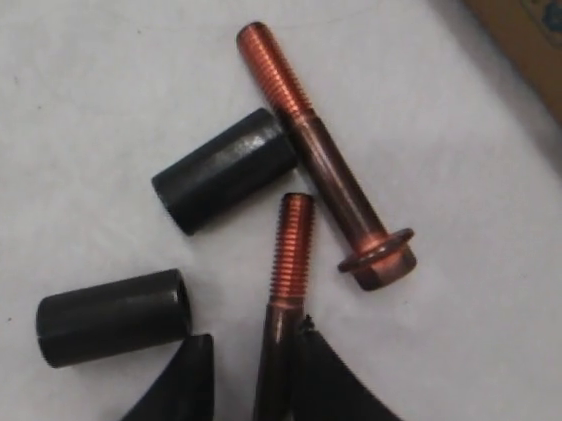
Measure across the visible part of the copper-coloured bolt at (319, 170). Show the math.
Actual size ~ 5.9 cm
Edge pixels: (259, 85), (396, 279)
Apparent size = sqrt((396 - 259)**2 + (279 - 85)**2) = 237 px
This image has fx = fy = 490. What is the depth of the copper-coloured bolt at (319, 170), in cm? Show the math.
Distance = focal length * actual size / apparent size = 490 * 5.9 / 237 = 12.2 cm
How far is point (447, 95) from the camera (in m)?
0.134
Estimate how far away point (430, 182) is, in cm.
13.3
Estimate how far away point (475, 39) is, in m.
0.134
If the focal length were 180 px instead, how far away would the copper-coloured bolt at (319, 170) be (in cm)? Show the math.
Distance = focal length * actual size / apparent size = 180 * 5.9 / 237 = 4.5 cm
